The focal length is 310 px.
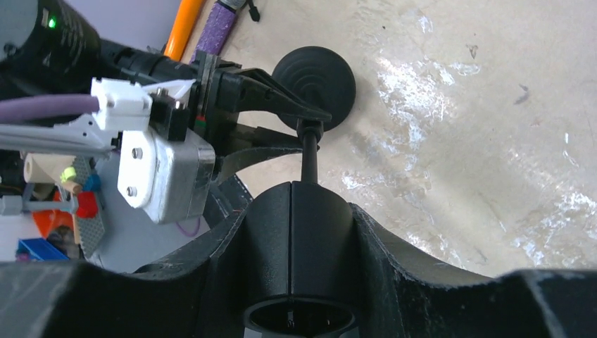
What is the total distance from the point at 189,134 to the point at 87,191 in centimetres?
83.8

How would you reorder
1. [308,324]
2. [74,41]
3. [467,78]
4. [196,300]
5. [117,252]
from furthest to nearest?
[117,252] > [467,78] > [74,41] > [308,324] > [196,300]

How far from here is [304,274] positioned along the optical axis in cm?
9.5

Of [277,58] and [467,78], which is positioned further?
[277,58]

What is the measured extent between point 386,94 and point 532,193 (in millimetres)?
190

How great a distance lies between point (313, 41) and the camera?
0.454 m

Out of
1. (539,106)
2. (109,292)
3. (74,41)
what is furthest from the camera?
(539,106)

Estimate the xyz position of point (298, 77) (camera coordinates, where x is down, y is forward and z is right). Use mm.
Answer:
(-109, 348, -6)

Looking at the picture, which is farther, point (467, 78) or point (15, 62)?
point (467, 78)

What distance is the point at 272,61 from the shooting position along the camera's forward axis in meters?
0.499

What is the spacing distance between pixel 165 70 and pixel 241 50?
0.370 metres

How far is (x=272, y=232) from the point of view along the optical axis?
0.103 meters

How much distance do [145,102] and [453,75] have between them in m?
0.324

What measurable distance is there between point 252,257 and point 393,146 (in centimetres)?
30.7

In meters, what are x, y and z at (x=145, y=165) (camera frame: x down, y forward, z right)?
(-0.003, 0.138, -0.072)

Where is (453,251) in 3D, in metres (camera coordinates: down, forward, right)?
(0.085, 0.331, 0.163)

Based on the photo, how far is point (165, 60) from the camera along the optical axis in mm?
213

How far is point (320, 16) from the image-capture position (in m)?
0.448

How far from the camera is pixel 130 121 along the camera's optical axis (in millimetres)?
133

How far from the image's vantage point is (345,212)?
0.115 m

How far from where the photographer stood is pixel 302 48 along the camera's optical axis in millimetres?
354

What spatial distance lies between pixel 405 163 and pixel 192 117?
0.265 meters

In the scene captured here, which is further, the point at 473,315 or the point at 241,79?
the point at 241,79
